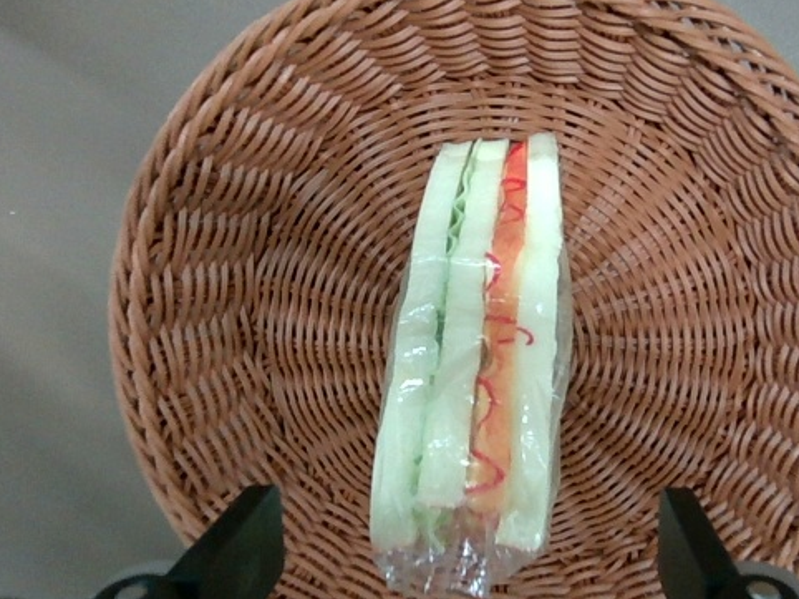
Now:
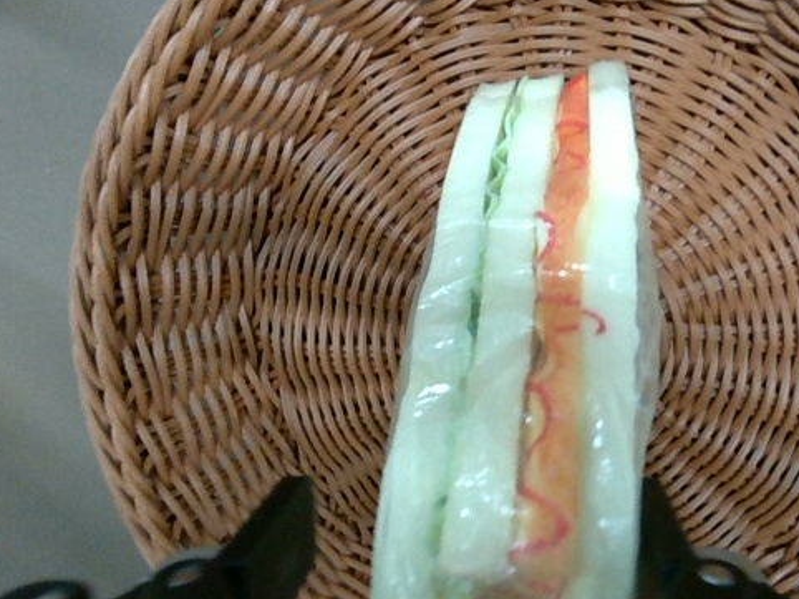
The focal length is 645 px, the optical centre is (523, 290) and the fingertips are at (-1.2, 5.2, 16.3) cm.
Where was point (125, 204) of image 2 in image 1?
[159, 225]
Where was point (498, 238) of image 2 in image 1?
[457, 272]
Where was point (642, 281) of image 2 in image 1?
[560, 307]
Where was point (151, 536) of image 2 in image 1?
[167, 489]
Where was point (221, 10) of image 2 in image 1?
[246, 82]
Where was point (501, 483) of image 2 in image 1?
[459, 446]
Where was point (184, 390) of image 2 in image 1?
[195, 373]
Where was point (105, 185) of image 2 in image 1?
[145, 209]
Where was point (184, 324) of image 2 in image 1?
[197, 320]
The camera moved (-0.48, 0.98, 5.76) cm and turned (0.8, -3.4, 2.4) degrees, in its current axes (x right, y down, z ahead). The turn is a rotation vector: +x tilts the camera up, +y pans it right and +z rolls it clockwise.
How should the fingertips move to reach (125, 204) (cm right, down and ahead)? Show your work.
In image 1: (159, 225)
Lens distortion: small
Corrected for the turn = (159, 225) rotated by (-0.8, 3.4, -2.4) degrees = (206, 250)
Parallax in x = 206 - 125 = 81 px
Pixels from centre = 206 - 523 = -317 px
Depth = (focal length * move right - pixels from centre * move ahead) / parallax = (645 * (-0.48) - (-317) * 5.76) / 81 = (-309.6 - (-1825.92)) / 81 = 1516.32 / 81 = 18.7 cm
Right of the camera = (x - centre x) * depth / focal length = (125 - 523) * 18.7 / 645 = -11.5 cm
Down from the camera = (y - centre y) * depth / focal length = (204 - 290) * 18.7 / 645 = -2.5 cm
Offset = (right, down, depth) - fingertips = (-11.5, -2.5, 18.7) - (-1.2, 5.2, 16.3) = (-10.3, -7.7, 2.4) cm
Is that point where the fingertips would close? no
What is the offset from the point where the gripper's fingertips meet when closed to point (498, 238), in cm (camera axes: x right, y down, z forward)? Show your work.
In image 1: (457, 272)
Lens distortion: small
Corrected for the turn = (457, 272) rotated by (-0.8, 3.4, -2.4) degrees = (495, 283)
Parallax in y = 283 - 238 = 45 px
Pixels from centre = 283 - 290 = -7 px
Depth = (focal length * move down - pixels from centre * move ahead) / parallax = (645 * 0.98 - (-7) * 5.76) / 45 = (632.1 - (-40.32)) / 45 = 672.42 / 45 = 14.9 cm
Right of the camera = (x - centre x) * depth / focal length = (498 - 523) * 14.9 / 645 = -0.6 cm
Down from the camera = (y - centre y) * depth / focal length = (238 - 290) * 14.9 / 645 = -1.2 cm
Offset = (right, down, depth) - fingertips = (-0.6, -1.2, 14.9) - (-1.2, 5.2, 16.3) = (0.6, -6.4, -1.4) cm
Is that point where the fingertips would close? no
